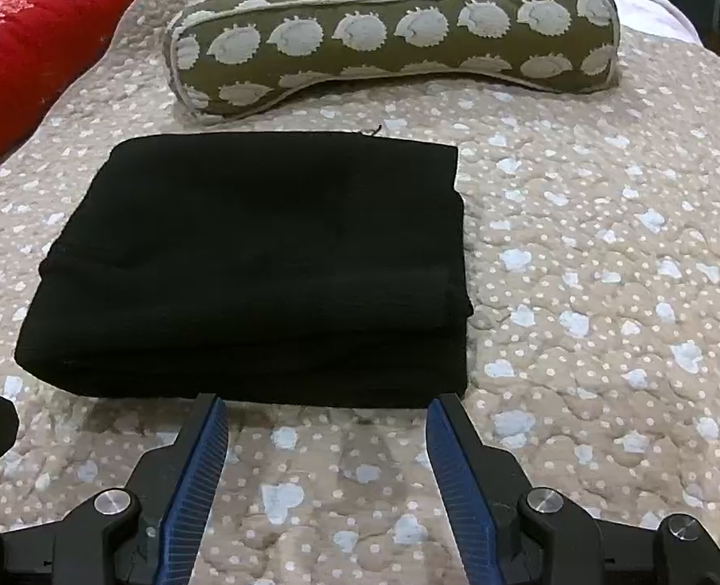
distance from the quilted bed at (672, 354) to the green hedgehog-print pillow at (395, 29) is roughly 0.306 m
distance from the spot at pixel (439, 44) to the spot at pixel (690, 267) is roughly 0.254 m
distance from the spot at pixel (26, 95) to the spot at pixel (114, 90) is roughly 0.112 m
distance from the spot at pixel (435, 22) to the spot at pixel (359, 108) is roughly 0.097 m
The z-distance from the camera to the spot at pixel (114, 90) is 0.506 m.
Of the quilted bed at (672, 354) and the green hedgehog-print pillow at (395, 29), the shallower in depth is the quilted bed.
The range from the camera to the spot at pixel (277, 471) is 0.187 m.
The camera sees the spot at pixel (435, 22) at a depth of 0.345 m.
